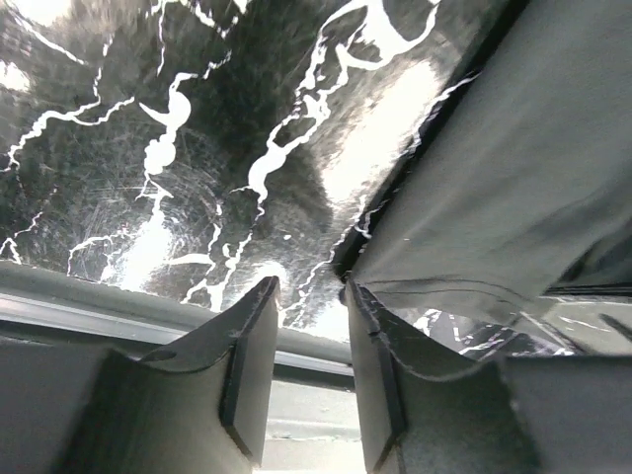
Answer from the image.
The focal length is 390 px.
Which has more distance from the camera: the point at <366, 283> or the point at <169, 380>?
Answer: The point at <366, 283>, it's more distant.
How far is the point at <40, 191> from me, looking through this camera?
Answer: Its depth is about 12.0 centimetres.
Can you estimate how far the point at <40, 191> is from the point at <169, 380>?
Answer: The distance is about 10.9 centimetres.
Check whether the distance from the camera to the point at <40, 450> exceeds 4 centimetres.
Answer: no
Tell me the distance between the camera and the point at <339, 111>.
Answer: About 12.4 centimetres.
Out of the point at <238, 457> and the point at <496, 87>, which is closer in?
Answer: The point at <238, 457> is in front.
